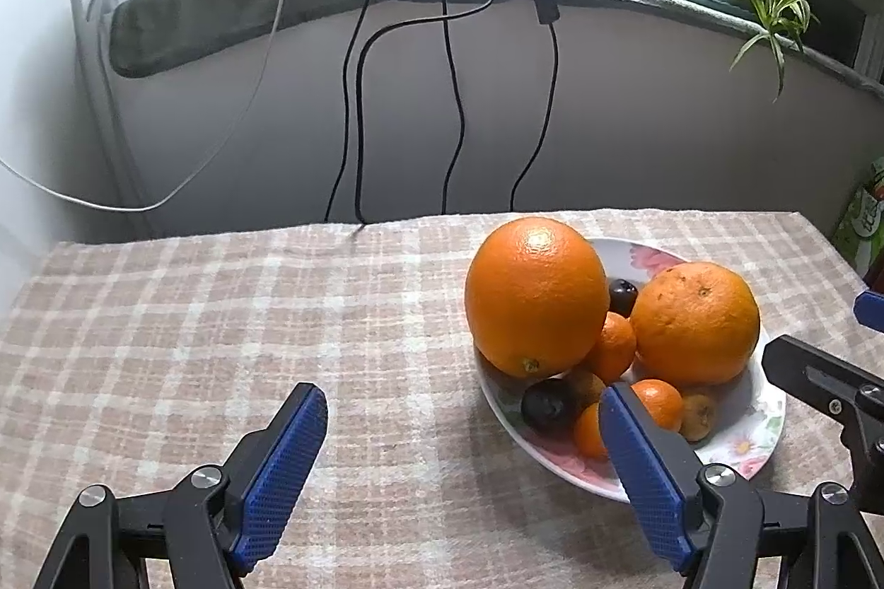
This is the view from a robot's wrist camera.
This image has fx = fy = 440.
Moving the orange at (536, 296) over to the white floral plate at (745, 437) requires a horizontal shift in the frame to the right.
The vertical direction in the picture that takes the orange at (536, 296) to the white floral plate at (745, 437) is down.
